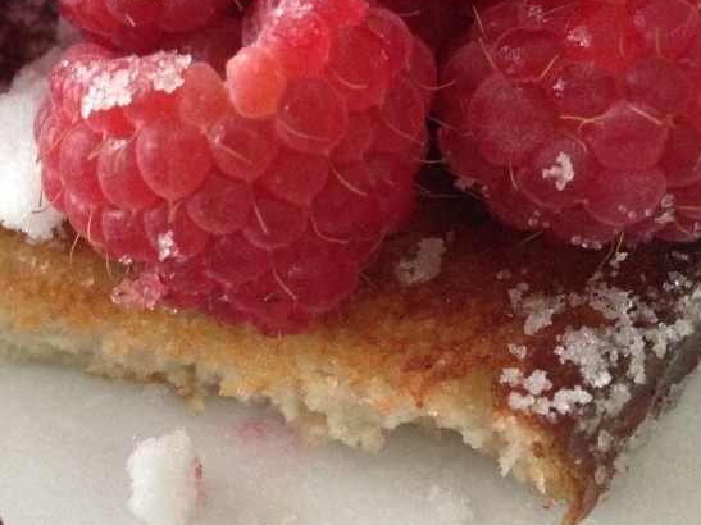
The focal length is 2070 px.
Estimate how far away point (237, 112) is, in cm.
10.9
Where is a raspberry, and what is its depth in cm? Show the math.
Position in the image: (249, 153)
Endpoints: (67, 215), (433, 82)
Span in the image = √((433 − 67)² + (215 − 82)²) = 389 px
Real span ≈ 2.1 cm
Depth = focal length × real span ÷ span in the image = 2070 × 2.1 ÷ 389 = 11.2 cm
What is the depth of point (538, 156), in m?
0.113
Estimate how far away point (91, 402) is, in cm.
12.7
